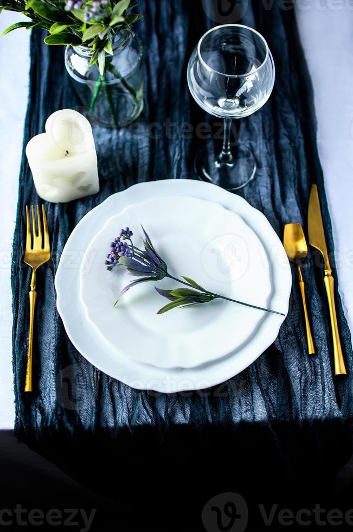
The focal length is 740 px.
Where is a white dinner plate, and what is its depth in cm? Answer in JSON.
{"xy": [149, 371], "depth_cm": 77.0}
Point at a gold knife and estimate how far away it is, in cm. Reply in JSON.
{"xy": [327, 279], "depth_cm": 84.8}
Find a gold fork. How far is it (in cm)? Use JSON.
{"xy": [35, 260], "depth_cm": 85.6}
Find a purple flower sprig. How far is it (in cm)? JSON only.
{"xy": [158, 271], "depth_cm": 80.2}
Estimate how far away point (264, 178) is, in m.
0.921
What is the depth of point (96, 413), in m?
0.785
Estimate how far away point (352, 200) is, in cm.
90.6
